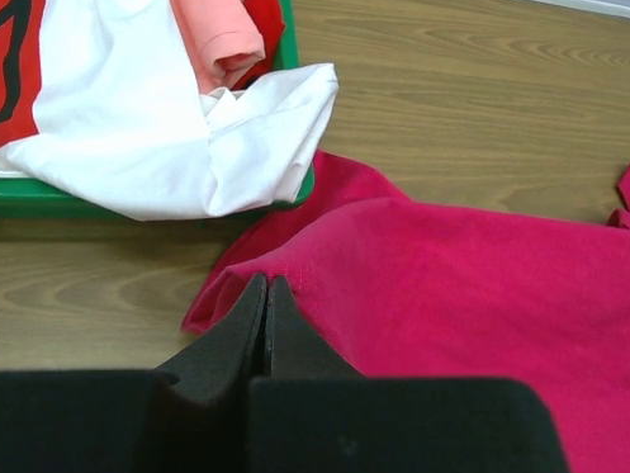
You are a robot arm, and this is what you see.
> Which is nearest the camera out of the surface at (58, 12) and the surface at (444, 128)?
The surface at (58, 12)
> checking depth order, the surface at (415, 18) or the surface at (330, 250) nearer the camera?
The surface at (330, 250)
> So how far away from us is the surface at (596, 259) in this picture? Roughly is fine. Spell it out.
Thirty-six centimetres
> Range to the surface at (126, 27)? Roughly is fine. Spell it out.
Twenty-six centimetres
